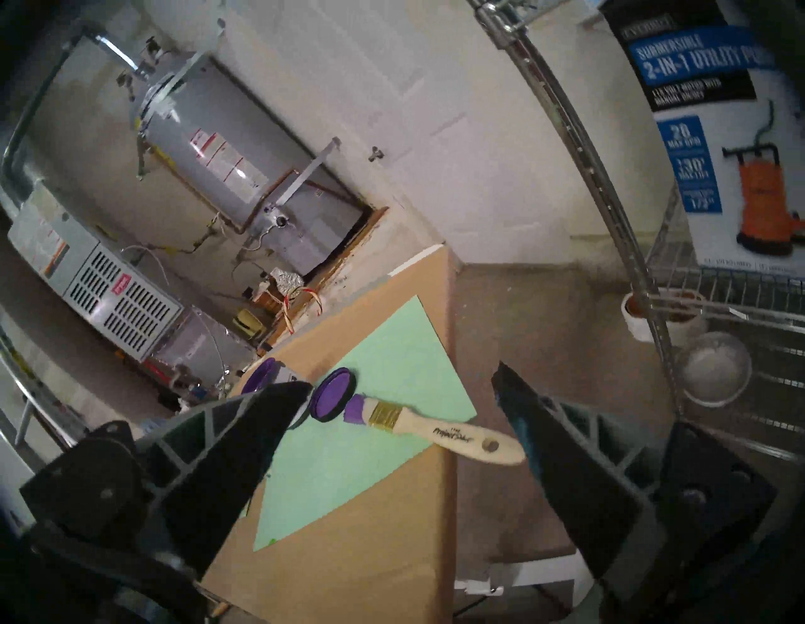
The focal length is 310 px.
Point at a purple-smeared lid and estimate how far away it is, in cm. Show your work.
Location: (328, 399)
Opposite edges: (313, 417), (352, 373)
Size in the image = sqrt((352 - 313)**2 + (417 - 373)**2) = 59 px
Actual size ~ 7.3 cm
Distance from the camera = focal length * actual size / size in the image = 310 * 7.3 / 59 = 38.4 cm
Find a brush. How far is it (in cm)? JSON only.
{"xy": [476, 442], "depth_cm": 19.6}
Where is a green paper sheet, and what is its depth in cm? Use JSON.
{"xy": [322, 464], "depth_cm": 30.5}
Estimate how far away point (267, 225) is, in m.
1.691
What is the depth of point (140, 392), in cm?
155.0
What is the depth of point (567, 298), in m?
1.203
